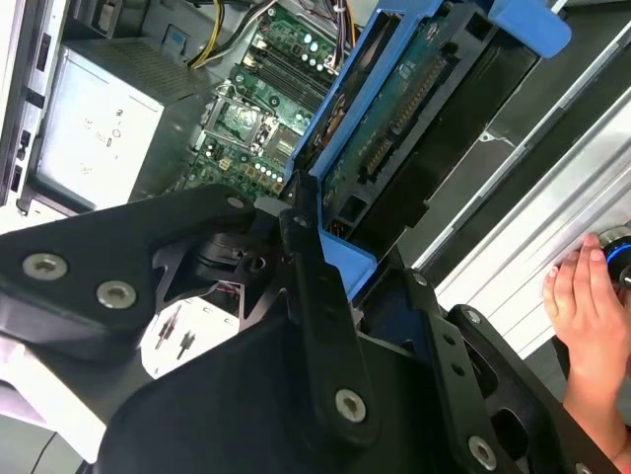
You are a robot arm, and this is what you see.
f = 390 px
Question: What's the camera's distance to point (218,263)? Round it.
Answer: 0.11 meters

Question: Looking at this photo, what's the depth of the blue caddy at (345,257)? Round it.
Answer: 0.12 meters

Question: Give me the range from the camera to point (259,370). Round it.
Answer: 0.07 meters

